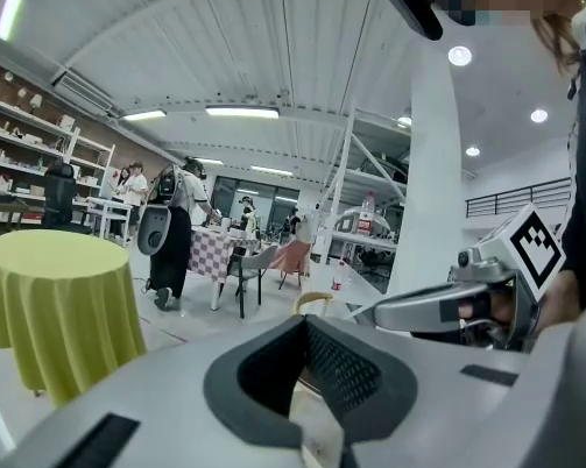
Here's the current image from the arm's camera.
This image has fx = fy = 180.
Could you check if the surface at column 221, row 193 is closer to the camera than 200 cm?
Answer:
No.
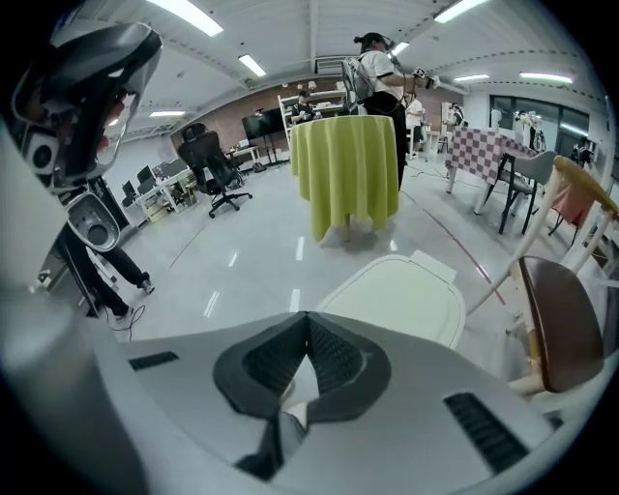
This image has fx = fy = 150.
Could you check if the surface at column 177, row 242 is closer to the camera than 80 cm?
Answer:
No.
